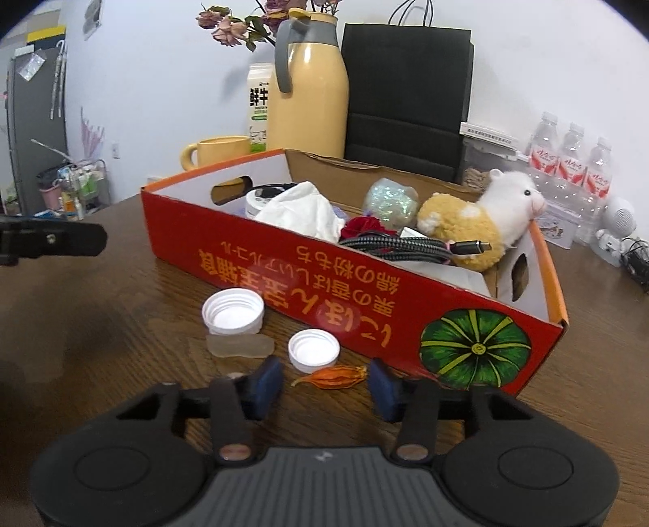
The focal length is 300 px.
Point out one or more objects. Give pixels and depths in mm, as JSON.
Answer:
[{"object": "dried orange bud", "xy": [331, 377], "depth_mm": 160}]

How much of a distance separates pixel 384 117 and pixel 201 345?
1.658 ft

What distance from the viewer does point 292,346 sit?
176 mm

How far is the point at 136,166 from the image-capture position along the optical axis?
3.745 feet

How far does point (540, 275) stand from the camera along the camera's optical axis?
0.542 ft

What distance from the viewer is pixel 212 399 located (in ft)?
0.258

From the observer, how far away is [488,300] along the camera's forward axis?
122 millimetres

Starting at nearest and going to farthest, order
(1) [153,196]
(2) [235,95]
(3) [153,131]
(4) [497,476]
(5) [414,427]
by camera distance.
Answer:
(4) [497,476], (5) [414,427], (1) [153,196], (2) [235,95], (3) [153,131]

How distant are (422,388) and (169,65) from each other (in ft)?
4.153

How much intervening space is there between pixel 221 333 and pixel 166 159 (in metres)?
1.159

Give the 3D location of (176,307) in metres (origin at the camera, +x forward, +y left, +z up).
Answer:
(0.210, 0.112, -0.012)

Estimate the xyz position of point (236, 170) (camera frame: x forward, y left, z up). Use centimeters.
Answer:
(32.2, 10.3, 14.3)

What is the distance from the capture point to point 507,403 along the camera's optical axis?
7.2 cm

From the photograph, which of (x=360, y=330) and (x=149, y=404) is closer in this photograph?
(x=149, y=404)

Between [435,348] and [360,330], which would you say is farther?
[360,330]

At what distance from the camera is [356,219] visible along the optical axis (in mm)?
273

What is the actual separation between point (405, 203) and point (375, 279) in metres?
0.184

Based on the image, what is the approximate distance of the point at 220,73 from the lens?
0.709 meters
